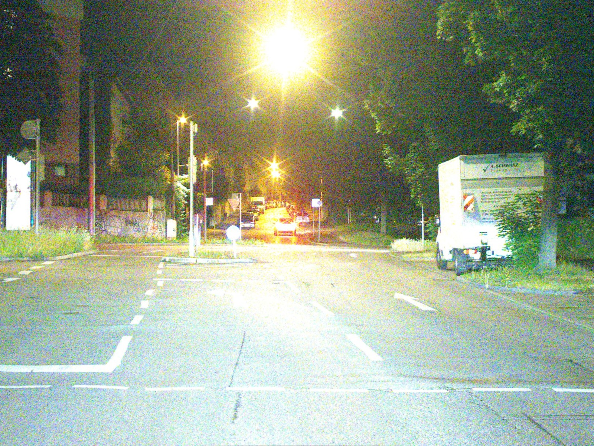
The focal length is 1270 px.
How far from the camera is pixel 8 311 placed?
19296 millimetres

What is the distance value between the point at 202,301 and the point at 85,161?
5203 cm

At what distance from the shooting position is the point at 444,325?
1810 centimetres

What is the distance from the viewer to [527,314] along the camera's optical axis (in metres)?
20.4

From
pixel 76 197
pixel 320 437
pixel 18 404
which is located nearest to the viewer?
pixel 320 437

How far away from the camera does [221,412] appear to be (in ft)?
32.6

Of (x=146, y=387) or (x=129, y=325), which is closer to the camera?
(x=146, y=387)

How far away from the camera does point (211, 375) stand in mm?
12153

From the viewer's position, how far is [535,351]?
49.1 ft

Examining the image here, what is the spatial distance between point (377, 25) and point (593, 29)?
17.3 meters

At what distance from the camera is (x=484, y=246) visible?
103 ft

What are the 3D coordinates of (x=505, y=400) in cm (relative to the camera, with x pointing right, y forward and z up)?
(176, 1074, -149)

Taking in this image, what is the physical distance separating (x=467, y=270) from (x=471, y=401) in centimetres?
2248

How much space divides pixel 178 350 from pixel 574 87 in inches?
552

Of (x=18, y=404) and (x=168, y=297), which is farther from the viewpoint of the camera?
(x=168, y=297)

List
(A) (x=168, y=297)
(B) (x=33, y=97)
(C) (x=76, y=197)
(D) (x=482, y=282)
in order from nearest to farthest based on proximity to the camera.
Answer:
(A) (x=168, y=297) → (D) (x=482, y=282) → (B) (x=33, y=97) → (C) (x=76, y=197)

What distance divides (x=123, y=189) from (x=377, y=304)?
162 feet

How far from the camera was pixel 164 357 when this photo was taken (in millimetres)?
13667

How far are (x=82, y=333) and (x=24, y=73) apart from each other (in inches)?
1400

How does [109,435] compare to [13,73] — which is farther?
[13,73]

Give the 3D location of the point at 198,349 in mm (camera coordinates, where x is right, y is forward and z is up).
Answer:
(-1127, 14554, -1438)

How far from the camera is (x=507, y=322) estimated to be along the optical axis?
18875mm

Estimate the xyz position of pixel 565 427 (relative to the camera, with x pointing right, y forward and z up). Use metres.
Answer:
(1.97, 9.37, -1.50)
